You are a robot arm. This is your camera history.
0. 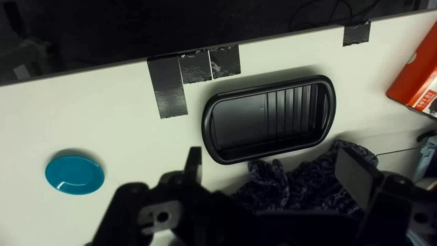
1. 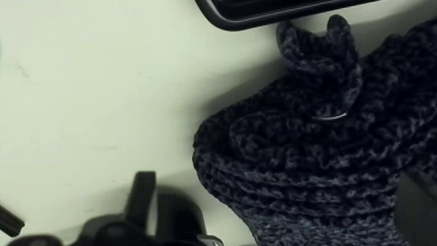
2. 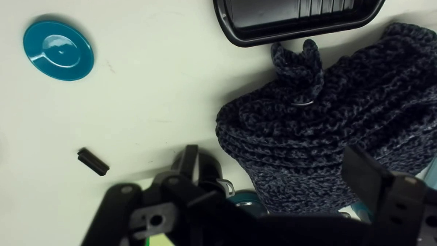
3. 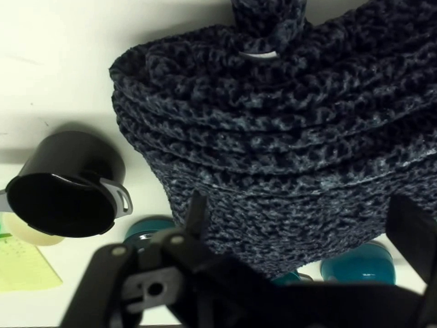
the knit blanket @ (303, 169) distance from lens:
25.6 centimetres
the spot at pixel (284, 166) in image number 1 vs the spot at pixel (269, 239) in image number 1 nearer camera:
The spot at pixel (284, 166) in image number 1
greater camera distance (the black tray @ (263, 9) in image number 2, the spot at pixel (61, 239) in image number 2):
The spot at pixel (61, 239) in image number 2
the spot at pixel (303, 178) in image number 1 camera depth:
41.4 centimetres
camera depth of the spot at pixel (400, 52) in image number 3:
27.0 centimetres
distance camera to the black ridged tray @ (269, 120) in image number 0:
49.1 centimetres
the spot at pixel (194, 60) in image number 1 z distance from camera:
48.2 centimetres
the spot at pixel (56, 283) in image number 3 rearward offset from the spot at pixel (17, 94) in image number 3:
21.4 centimetres
